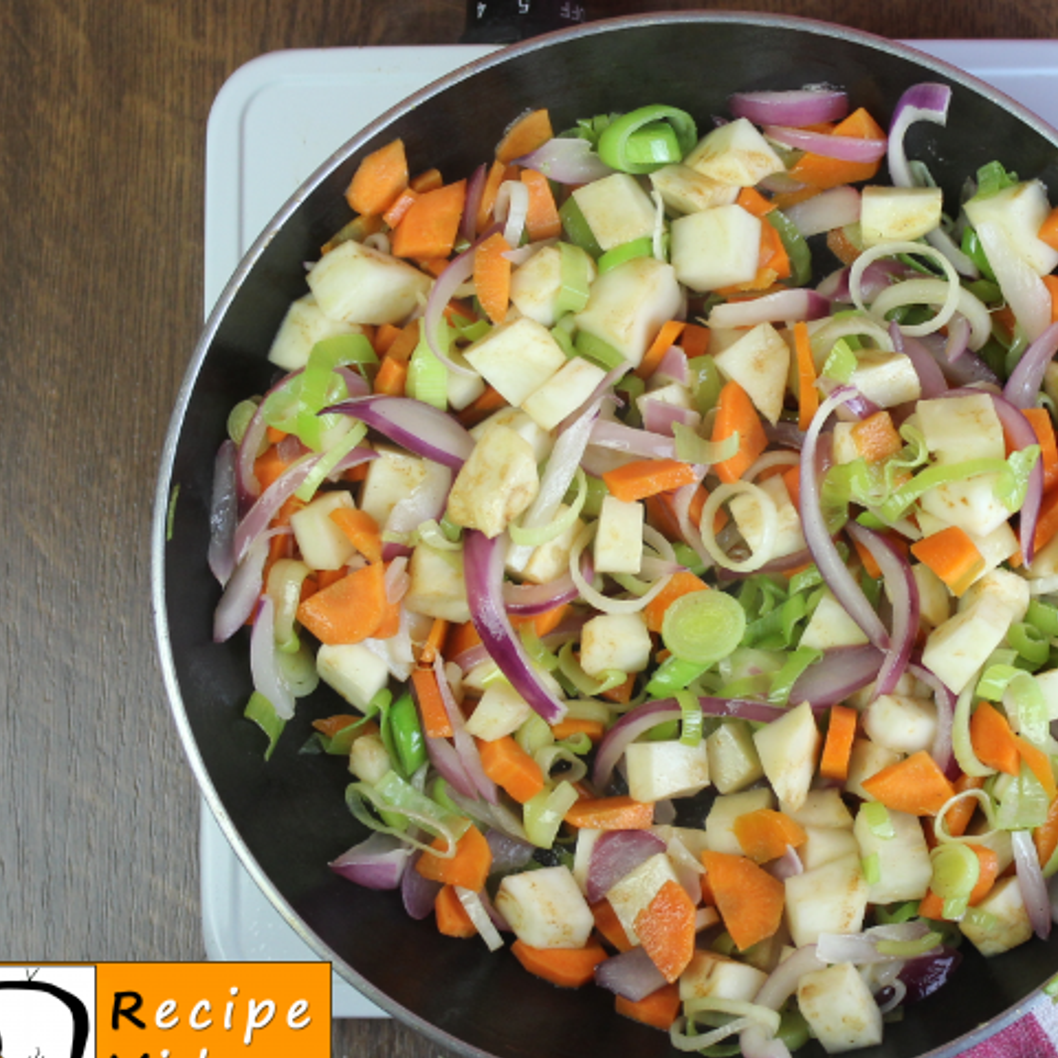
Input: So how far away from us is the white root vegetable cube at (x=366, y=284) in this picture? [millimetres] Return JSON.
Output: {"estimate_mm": 374}
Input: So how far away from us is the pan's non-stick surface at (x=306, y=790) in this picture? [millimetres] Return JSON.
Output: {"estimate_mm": 397}
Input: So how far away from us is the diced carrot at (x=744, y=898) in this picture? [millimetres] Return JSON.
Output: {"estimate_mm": 373}
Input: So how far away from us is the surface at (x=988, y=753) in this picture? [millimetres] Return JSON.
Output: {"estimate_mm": 365}
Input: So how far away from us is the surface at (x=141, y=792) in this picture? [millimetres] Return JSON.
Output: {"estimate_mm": 429}
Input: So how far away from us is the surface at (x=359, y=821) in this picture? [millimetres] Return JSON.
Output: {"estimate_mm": 400}
